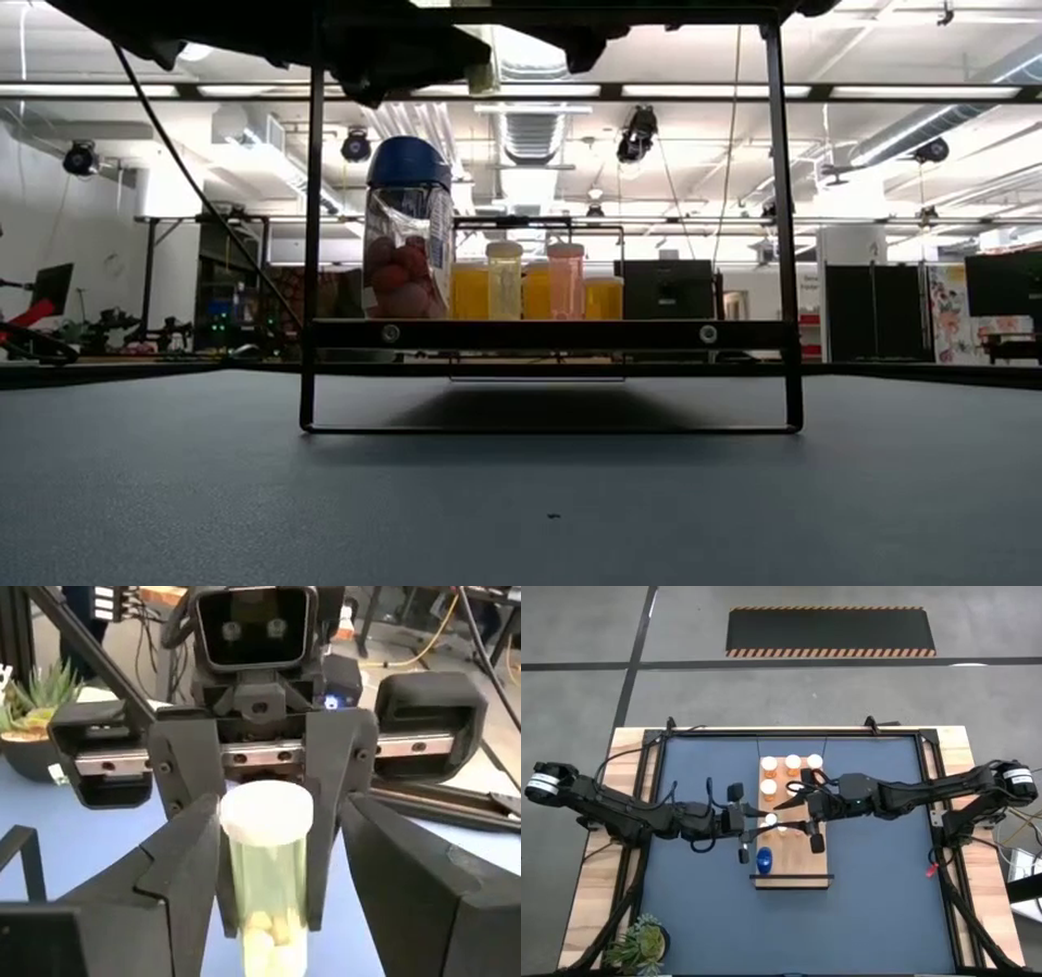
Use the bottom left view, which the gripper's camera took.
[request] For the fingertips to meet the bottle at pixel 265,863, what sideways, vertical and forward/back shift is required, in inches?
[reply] 0.3 to the left, 0.5 down and 0.2 back
